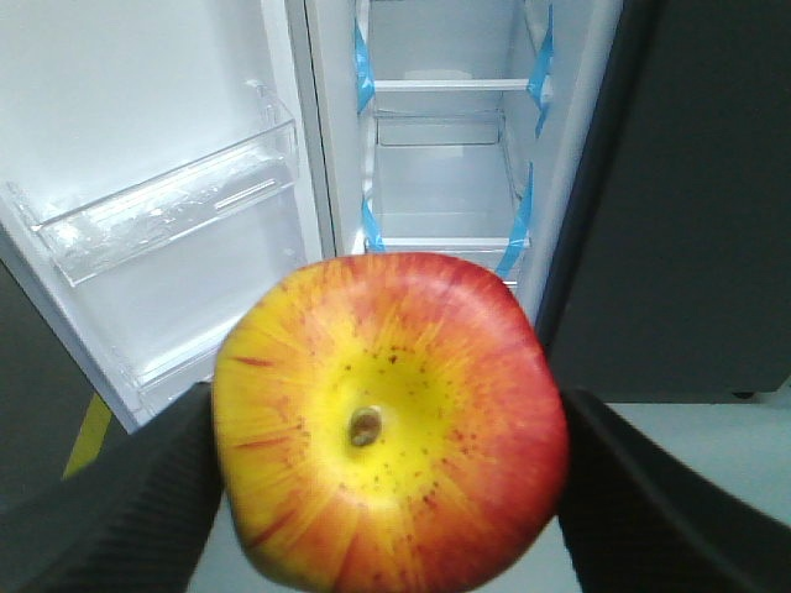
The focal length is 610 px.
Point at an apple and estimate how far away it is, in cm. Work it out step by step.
Location: (389, 426)
Opposite edges: (215, 423), (565, 423)
Apparent size = 565 - 215 = 350 px
True size: about 6.0 cm
Distance from the camera = focal length * true size / apparent size = 610 * 6.0 / 350 = 10.5 cm
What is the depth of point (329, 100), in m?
0.77
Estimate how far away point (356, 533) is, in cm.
9.7
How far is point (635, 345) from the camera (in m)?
1.10
